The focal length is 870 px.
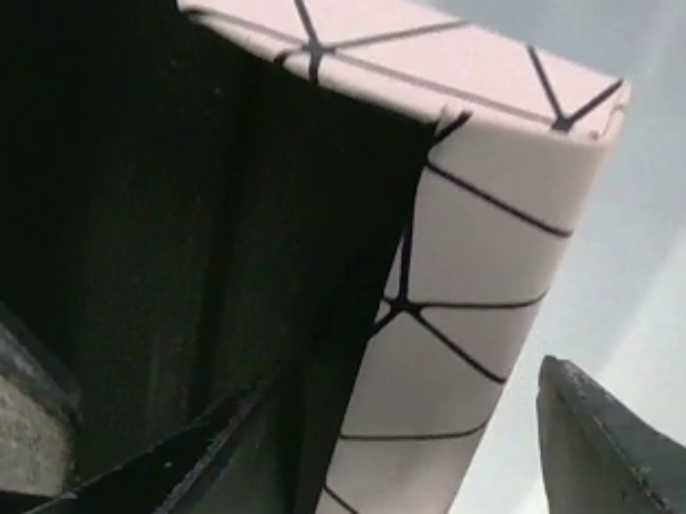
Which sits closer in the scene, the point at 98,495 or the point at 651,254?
the point at 98,495

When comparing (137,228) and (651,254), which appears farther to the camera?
(651,254)

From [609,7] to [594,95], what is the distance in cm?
9.0

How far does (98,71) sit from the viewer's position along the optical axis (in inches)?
4.55

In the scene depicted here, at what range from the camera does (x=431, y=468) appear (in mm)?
124

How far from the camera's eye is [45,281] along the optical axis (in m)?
0.12

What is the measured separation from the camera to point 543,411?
0.14 meters

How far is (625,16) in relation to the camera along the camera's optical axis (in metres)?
0.18

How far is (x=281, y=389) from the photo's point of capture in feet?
0.43

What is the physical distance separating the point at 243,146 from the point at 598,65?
0.334 ft

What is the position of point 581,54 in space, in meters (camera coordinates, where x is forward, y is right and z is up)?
(0.187, 0.052, 0.045)

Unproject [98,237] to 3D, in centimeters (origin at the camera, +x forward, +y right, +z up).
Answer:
(12.1, -3.3, 0.3)

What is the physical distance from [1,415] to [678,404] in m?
0.14

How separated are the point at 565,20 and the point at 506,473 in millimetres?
107

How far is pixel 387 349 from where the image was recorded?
0.11m

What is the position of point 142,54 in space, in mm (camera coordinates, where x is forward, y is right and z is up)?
(117, -26, 27)

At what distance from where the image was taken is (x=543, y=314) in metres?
0.20

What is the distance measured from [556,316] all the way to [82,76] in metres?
0.12

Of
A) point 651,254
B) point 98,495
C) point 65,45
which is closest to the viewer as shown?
point 98,495

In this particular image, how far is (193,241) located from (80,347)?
0.071 ft

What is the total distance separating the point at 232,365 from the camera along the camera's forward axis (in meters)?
0.13

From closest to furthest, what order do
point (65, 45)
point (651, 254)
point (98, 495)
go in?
point (98, 495), point (65, 45), point (651, 254)
